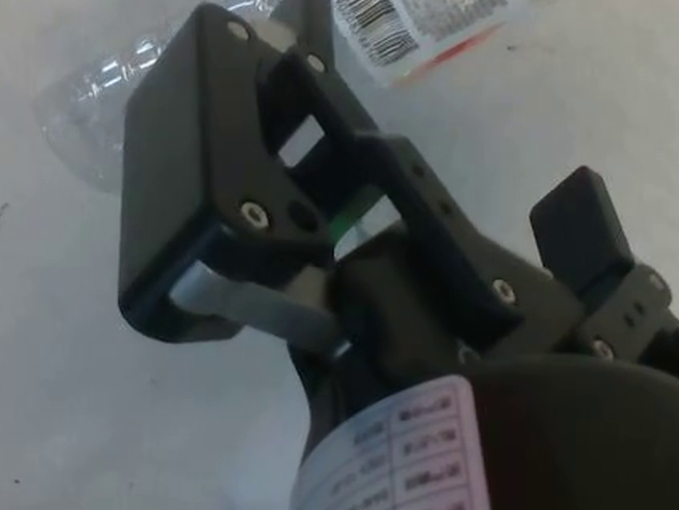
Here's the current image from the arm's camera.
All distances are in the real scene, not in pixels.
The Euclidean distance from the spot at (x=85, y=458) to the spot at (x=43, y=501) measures two inches.
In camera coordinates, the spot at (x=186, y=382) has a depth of twenty inches.
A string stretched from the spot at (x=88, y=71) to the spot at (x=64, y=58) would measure three inches.
